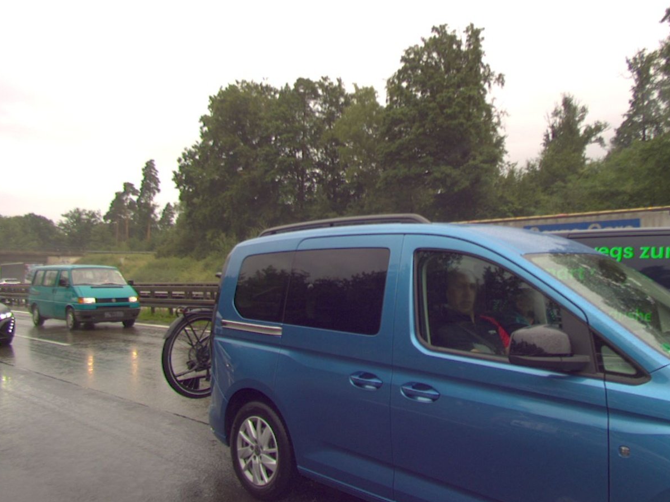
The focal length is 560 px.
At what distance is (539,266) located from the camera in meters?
2.61

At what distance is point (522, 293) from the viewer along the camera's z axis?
8.23 ft

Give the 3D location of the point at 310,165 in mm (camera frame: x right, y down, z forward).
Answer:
(-2968, -10222, 69565)

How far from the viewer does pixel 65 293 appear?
16.8 m

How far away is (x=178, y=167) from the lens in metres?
81.3

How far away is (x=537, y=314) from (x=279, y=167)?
68169mm

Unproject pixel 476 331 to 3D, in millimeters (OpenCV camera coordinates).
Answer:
(942, 519, 3634)

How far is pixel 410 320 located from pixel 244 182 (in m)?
70.6

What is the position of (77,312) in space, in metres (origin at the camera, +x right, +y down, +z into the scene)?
(-7.35, 1.71, 16.44)

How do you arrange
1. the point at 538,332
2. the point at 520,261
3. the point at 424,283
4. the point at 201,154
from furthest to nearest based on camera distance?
the point at 201,154
the point at 538,332
the point at 424,283
the point at 520,261

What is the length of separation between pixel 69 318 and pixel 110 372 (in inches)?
76.6

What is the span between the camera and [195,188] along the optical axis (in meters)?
80.7

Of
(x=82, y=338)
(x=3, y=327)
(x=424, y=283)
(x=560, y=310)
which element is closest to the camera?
(x=560, y=310)

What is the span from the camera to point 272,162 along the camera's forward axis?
243 feet

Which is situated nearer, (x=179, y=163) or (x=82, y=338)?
(x=82, y=338)

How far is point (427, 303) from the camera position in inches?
131

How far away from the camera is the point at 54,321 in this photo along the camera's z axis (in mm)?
17240

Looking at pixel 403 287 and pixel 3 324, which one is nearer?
pixel 403 287

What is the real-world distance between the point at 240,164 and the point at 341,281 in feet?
230

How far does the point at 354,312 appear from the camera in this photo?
3.10m

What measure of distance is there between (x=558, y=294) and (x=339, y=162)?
5860 centimetres

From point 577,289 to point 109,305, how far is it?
54.0 ft
